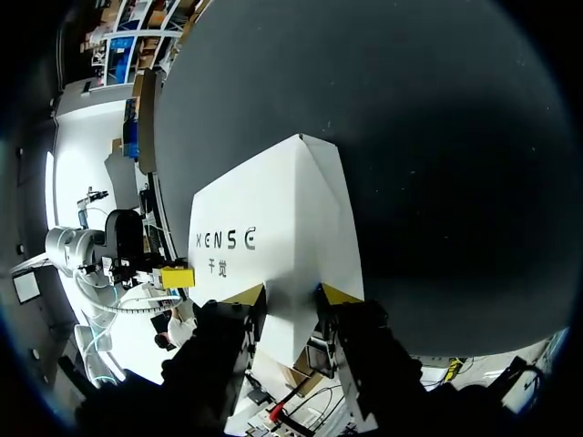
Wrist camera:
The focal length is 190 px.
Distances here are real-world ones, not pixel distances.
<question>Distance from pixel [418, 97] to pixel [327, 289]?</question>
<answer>The distance is about 5.1 inches.</answer>
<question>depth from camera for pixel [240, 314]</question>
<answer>Pixel [240, 314] sits about 2.8 inches away.</answer>
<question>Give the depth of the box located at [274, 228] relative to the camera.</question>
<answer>I'd estimate 4.3 inches.</answer>
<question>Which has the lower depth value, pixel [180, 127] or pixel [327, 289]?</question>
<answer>Pixel [327, 289] is nearer the lens.</answer>
